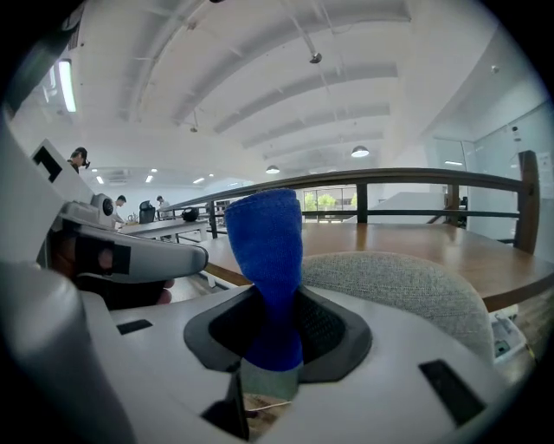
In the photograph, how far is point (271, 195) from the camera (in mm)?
90

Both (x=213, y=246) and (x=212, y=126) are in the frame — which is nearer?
(x=213, y=246)

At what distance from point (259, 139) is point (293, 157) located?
2.019m

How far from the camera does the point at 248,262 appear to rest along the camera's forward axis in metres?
0.090

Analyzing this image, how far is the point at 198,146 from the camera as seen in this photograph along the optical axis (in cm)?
412.2

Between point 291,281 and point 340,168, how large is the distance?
740.2 centimetres

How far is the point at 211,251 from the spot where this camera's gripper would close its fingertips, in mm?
269

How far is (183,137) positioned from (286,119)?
3.563 meters

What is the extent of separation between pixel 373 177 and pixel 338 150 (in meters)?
5.690

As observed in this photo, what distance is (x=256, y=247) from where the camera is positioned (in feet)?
0.287

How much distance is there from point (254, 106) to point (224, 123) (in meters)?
1.209

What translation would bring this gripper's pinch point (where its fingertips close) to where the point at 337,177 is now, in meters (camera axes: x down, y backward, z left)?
(-0.302, -0.587, -0.348)

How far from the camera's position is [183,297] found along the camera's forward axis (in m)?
1.174

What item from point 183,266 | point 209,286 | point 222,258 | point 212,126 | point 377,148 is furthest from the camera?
point 377,148

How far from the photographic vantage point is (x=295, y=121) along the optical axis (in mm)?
3714

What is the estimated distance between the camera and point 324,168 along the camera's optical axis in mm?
6434

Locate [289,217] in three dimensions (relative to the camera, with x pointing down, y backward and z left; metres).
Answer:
(-0.003, -0.091, -0.008)

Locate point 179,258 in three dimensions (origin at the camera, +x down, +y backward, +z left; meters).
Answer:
(0.028, -0.083, 0.073)

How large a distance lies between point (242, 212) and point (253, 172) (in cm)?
652.5

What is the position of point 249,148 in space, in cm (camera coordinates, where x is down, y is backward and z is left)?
(-312.3, -520.8, 120.5)

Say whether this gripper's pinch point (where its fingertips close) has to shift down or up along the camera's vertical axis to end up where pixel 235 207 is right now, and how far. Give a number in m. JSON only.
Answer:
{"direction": "up", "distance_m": 0.063}

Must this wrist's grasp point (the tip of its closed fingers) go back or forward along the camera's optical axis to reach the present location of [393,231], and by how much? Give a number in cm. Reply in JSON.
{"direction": "forward", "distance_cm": 30.7}

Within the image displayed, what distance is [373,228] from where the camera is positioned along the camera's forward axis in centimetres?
49.4

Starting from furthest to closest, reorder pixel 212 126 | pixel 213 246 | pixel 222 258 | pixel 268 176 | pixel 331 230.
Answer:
pixel 268 176 > pixel 212 126 > pixel 331 230 > pixel 213 246 > pixel 222 258

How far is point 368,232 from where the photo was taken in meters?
0.431

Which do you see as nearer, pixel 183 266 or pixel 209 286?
pixel 183 266

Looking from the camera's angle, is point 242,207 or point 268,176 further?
point 268,176
